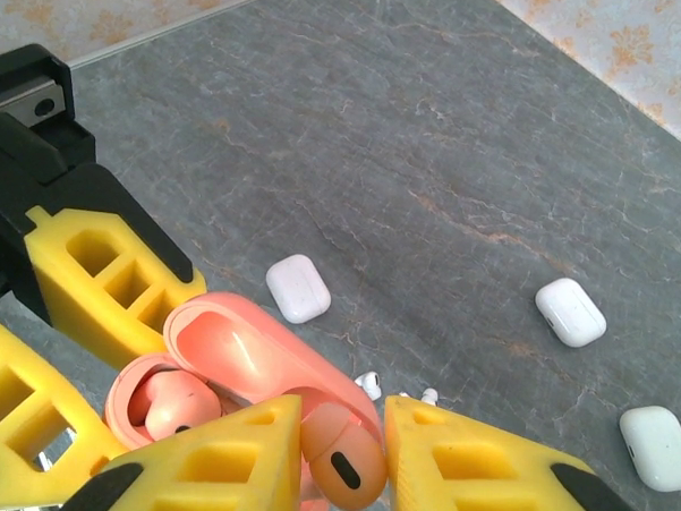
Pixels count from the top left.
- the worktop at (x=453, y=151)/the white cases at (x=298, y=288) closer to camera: white cases
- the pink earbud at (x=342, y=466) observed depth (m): 0.09
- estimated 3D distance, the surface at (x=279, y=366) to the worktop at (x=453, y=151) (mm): 432
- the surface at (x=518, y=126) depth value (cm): 51
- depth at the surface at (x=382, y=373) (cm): 37
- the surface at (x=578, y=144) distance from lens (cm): 50
